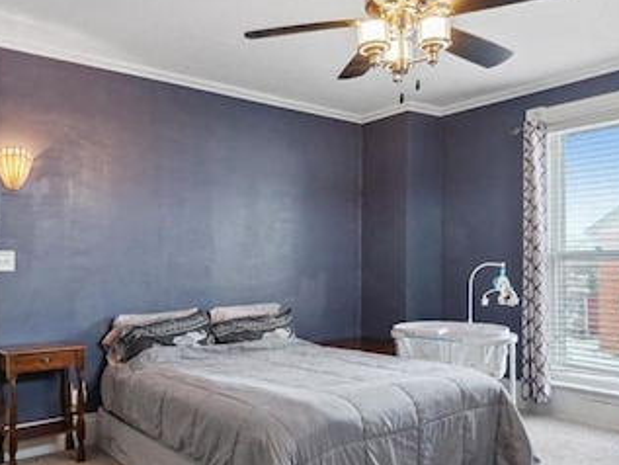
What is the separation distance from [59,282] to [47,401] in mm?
770

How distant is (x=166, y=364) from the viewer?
139 inches

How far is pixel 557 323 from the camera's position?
4.65 m

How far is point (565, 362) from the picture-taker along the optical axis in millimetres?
4573

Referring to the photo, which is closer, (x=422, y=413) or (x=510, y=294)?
(x=422, y=413)

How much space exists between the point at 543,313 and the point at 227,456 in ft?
9.78

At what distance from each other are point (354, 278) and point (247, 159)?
1.51m

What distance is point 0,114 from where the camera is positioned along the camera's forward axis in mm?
3719

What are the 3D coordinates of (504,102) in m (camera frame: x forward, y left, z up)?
(5.00, -1.59, 1.05)

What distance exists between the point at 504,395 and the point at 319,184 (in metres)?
2.73

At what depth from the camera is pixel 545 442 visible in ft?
12.6

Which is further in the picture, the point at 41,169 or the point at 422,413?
the point at 41,169

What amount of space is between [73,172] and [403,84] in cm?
256

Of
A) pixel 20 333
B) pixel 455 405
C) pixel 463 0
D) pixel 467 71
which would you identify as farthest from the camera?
pixel 467 71

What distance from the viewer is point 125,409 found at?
11.1 feet

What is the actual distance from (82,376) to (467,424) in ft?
7.75

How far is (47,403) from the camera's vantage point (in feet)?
12.2

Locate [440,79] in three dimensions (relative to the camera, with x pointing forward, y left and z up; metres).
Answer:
(4.63, -0.99, 1.15)

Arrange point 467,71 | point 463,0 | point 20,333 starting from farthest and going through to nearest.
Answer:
point 467,71 → point 20,333 → point 463,0

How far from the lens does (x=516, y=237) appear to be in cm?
483

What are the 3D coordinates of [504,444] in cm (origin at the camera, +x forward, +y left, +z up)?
(309, -103, -113)

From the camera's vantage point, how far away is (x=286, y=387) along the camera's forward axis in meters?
2.75
